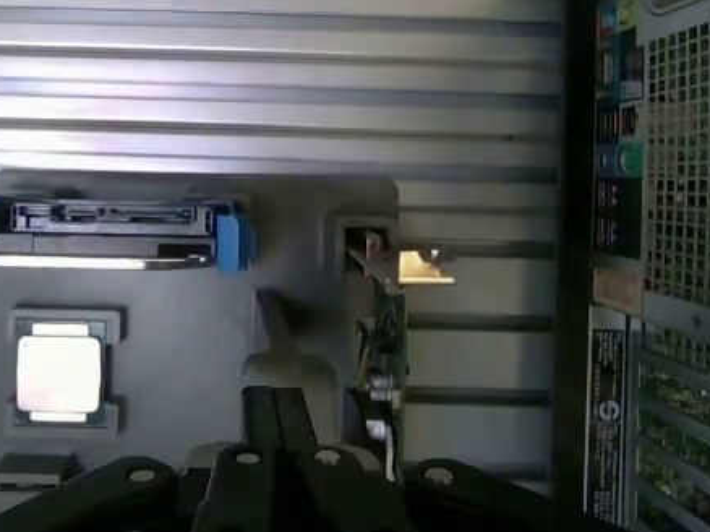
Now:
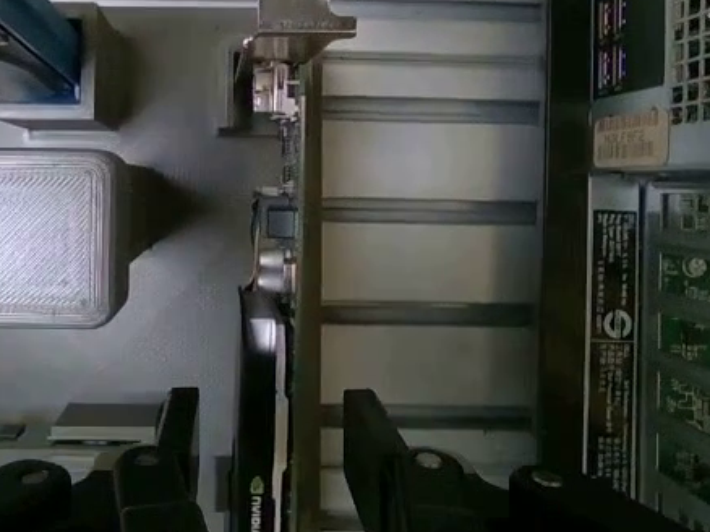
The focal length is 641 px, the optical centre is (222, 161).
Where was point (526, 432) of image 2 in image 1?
[542, 482]
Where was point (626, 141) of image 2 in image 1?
[615, 291]
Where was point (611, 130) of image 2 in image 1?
[606, 278]
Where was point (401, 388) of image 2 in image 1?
[453, 449]
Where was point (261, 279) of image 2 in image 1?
[372, 393]
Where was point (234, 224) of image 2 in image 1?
[333, 332]
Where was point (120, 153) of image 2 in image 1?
[252, 280]
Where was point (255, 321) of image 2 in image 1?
[370, 423]
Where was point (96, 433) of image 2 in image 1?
hidden
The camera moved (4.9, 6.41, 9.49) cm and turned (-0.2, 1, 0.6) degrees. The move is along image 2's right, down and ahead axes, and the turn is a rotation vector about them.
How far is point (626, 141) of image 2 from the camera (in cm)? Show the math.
Same point in image 1: (615, 291)
Lens distortion: small
Without the rotation = (615, 291) rotated by (0.2, -1, -0.6) degrees = (601, 283)
Shift in y = 283 - 141 = 142 px
Pixels from centre = 283 - 161 = 122 px
Depth = (focal length · move down - pixels from centre · move ahead) / shift = (641 · 6.41 - 122 · 9.49) / 142 = (4108.81 - 1157.78) / 142 = 2951.03 / 142 = 20.8 cm
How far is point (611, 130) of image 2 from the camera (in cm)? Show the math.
Same point in image 1: (606, 278)
Lens distortion: small
Without the rotation = (606, 278) rotated by (0.2, -1, -0.6) degrees = (592, 271)
Shift in y = 271 - 130 = 141 px
Pixels from centre = 271 - 161 = 110 px
Depth = (focal length · move down - pixels from centre · move ahead) / shift = (641 · 6.41 - 110 · 9.49) / 141 = (4108.81 - 1043.9) / 141 = 3064.91 / 141 = 21.7 cm
